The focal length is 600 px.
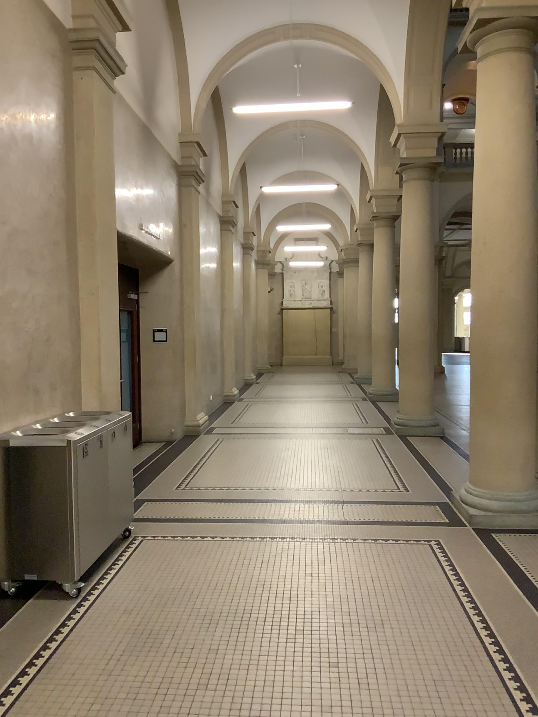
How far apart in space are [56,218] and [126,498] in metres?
2.32

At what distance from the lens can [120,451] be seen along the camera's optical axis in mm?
4387

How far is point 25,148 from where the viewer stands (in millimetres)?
4172

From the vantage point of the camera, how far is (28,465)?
12.2 ft

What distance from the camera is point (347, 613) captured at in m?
3.42

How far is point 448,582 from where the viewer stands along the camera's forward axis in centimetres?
379

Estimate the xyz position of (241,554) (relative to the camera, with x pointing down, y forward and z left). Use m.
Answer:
(1.48, 4.32, 0.19)

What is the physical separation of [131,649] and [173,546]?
1420mm

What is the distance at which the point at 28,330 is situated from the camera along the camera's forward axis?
4.29 metres

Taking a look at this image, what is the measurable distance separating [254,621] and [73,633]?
100 cm

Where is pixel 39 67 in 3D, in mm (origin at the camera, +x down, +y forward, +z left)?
(-2090, 4395, 1685)

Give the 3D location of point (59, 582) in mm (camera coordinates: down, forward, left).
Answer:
(1468, 3771, 1322)

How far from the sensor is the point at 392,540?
4.53 m

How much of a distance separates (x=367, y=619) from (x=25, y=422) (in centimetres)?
264

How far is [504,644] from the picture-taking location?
3.07 meters

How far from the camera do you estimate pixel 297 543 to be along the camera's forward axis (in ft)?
14.8
